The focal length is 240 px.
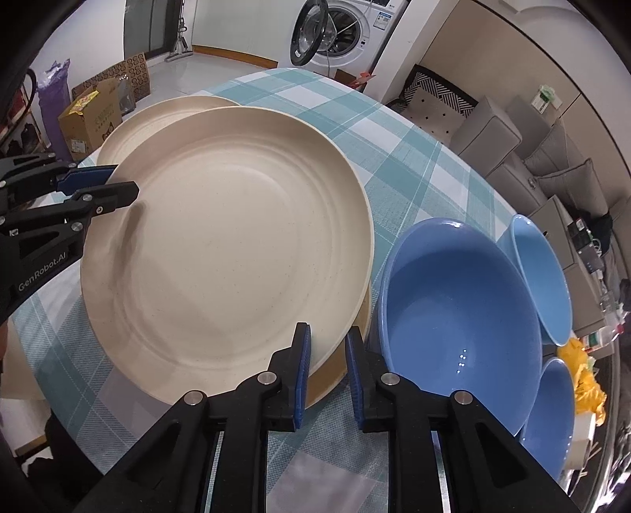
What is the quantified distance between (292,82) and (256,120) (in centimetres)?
33.4

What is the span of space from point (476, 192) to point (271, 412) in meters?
0.47

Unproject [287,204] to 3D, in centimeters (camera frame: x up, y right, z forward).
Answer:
(4.6, -2.7, 15.7)

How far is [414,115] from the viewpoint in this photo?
4.935ft

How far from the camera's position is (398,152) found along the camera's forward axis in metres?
0.34

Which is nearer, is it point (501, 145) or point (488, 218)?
point (488, 218)

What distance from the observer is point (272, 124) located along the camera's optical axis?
150mm

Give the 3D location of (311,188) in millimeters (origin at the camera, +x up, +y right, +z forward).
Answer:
(56, -10, 156)

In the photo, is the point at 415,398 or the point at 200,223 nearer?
the point at 415,398

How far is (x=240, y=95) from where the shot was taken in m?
0.30

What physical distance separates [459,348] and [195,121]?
0.29 meters

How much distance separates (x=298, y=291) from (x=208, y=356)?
0.07m

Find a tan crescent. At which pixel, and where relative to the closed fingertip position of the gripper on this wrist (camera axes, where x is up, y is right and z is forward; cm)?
[332, 373], offset (-2.5, 0.2, 0.9)

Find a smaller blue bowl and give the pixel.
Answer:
(540, 276)

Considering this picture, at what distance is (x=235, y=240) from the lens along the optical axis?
14.9 cm

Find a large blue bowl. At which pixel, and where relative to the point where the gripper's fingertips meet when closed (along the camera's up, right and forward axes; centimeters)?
(461,316), offset (-0.5, 12.6, 7.1)

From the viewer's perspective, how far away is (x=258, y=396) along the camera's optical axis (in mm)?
65

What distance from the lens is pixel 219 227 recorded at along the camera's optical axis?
0.490 feet

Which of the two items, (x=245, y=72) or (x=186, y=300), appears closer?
(x=186, y=300)

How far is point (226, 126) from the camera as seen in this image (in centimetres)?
14.9
